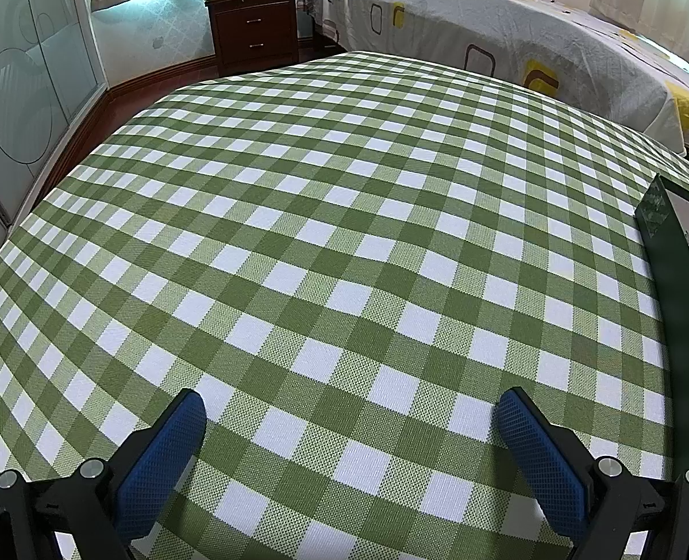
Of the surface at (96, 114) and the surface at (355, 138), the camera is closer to the surface at (355, 138).
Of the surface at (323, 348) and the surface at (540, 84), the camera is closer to the surface at (323, 348).
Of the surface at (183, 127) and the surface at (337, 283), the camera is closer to the surface at (337, 283).
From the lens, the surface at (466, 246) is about 15.7 cm away.
